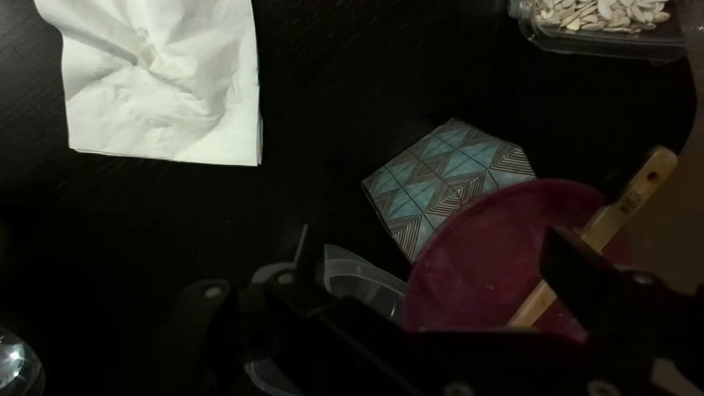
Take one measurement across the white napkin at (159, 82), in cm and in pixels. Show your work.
True size ≈ 15.6 cm
Opposite edges: (64, 82), (258, 82)
Apparent size = 258 - 64 = 194 px
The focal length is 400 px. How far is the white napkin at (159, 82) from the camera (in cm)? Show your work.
Distance from the camera = focal length * true size / apparent size = 400 * 15.6 / 194 = 32.2 cm
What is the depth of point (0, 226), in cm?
36.1
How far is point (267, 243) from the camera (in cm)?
42.1
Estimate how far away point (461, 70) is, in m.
0.388
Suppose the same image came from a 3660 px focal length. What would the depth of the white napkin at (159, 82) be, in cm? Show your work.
Distance from the camera = focal length * true size / apparent size = 3660 * 15.6 / 194 = 294.3 cm
